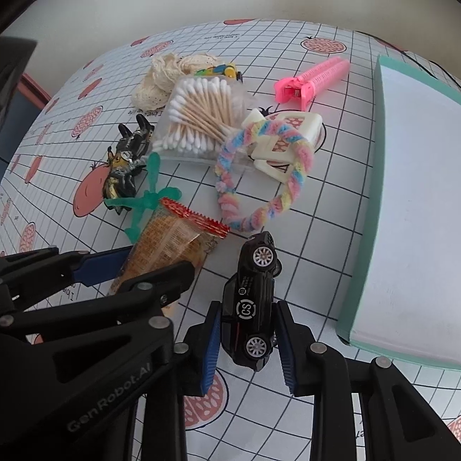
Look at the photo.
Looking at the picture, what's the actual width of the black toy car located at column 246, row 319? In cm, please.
about 2.7 cm
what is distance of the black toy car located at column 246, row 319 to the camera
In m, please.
about 0.099 m
